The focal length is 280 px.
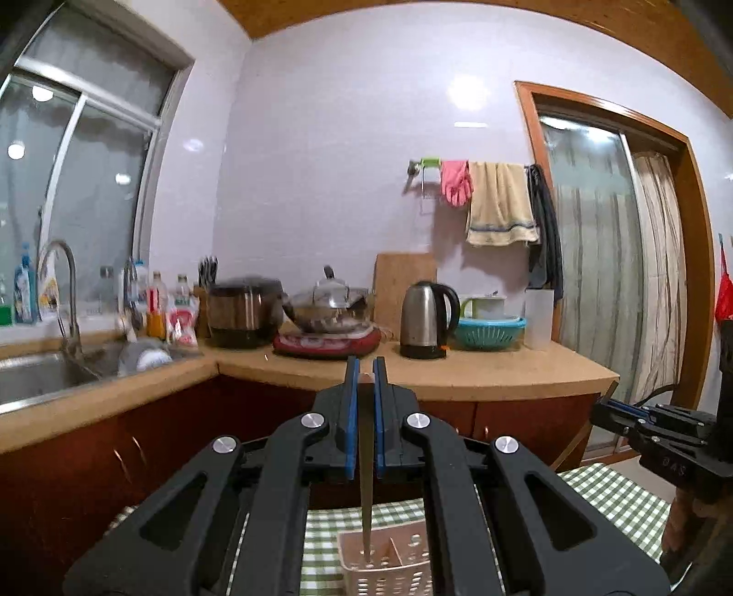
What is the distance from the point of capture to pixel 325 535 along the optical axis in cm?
34.3

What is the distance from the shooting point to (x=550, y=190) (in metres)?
1.000

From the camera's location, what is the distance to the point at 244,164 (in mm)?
1367

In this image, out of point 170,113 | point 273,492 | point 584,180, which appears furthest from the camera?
point 584,180

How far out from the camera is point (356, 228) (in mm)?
1233

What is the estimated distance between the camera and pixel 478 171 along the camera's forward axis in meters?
1.017

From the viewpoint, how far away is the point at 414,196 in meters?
1.173

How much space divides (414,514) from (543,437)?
1.310 ft

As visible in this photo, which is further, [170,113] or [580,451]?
[170,113]

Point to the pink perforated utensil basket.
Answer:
(390, 568)

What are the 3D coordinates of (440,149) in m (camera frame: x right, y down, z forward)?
(0.333, -0.671, 1.136)

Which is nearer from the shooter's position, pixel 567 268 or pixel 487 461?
pixel 487 461

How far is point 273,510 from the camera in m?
0.046

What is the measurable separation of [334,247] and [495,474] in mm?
1239

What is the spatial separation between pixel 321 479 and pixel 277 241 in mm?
1361

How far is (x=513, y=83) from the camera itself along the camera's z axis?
40.39 inches

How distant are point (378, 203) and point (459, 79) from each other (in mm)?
849

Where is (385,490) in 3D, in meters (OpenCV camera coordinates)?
(0.051, 0.524, 0.634)
